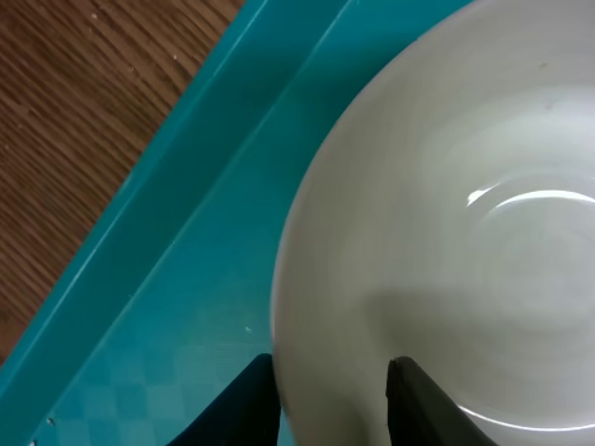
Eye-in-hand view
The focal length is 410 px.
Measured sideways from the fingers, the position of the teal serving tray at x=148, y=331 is 60 mm left.
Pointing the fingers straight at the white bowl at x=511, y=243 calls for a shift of 49 mm right and 21 mm up.
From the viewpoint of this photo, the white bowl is 112 mm away.
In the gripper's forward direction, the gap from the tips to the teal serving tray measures 36 mm.
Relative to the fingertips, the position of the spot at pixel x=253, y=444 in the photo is lower.
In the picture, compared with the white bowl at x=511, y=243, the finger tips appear lower.
